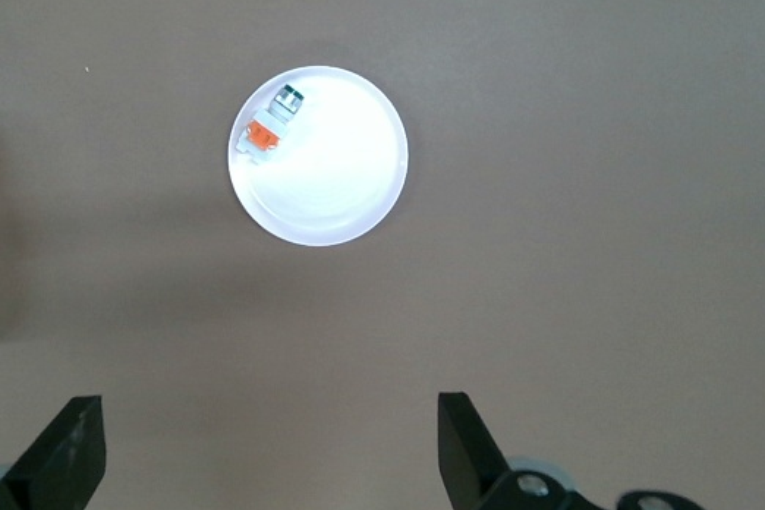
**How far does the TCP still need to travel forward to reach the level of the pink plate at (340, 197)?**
0.443 m

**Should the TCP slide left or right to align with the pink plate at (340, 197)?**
right

